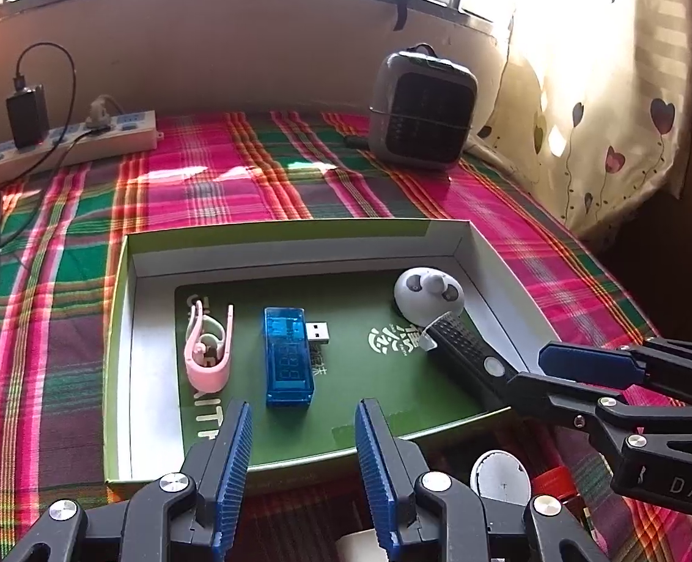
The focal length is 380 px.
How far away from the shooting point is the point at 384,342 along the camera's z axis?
0.710 ft

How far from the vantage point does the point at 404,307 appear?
232mm

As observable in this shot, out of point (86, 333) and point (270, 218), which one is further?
point (270, 218)

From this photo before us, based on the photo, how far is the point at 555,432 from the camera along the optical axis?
19.5 centimetres

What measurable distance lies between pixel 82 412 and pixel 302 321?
0.124 metres

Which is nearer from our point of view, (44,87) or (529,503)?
(529,503)

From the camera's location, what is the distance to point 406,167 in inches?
16.64

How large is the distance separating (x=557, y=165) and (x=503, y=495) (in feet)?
1.921

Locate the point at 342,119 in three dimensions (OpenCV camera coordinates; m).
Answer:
(-0.001, -0.238, 0.520)

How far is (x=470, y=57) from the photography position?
556 millimetres

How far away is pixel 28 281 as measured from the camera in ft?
0.617

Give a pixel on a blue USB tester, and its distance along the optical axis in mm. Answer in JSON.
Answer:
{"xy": [287, 356], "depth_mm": 178}

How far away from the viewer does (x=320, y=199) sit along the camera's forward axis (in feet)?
1.073

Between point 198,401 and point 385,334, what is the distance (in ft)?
0.372

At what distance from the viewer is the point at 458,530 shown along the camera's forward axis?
0.197 ft

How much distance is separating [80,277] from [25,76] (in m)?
0.421

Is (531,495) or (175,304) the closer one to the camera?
(531,495)

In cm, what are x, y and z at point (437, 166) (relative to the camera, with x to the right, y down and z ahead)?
(11.0, -13.6, 42.5)
